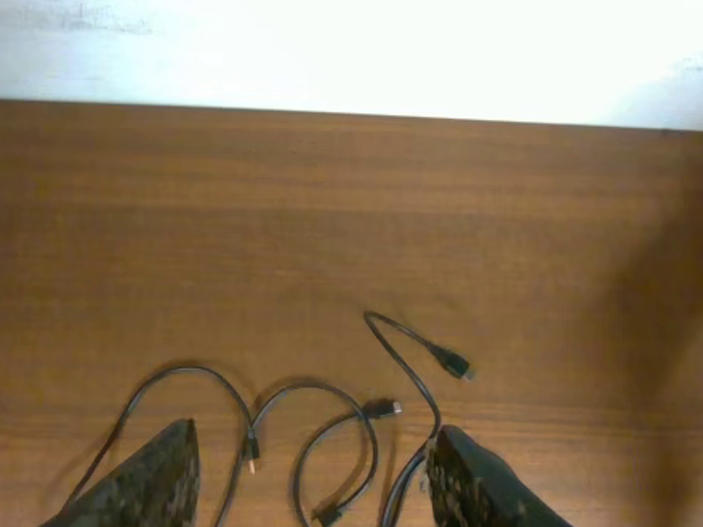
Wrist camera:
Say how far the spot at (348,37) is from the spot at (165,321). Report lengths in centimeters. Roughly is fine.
38
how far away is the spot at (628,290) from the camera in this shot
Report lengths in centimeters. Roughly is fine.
65
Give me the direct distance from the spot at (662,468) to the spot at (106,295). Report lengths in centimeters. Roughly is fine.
63
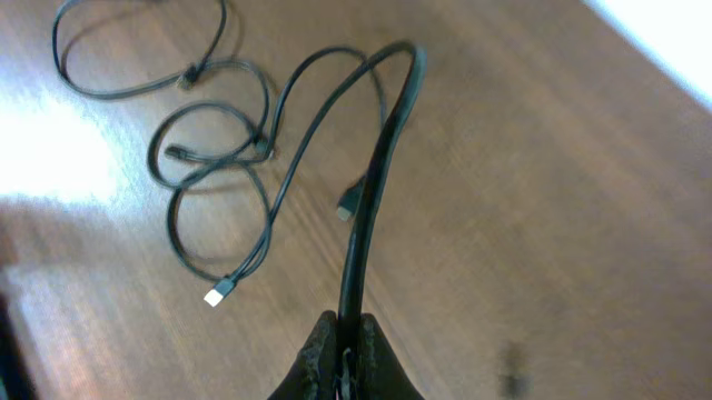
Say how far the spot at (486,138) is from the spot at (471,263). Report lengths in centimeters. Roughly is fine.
14
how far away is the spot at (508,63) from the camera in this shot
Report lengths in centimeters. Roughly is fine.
41
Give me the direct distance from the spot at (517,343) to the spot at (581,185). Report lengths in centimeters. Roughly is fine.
17
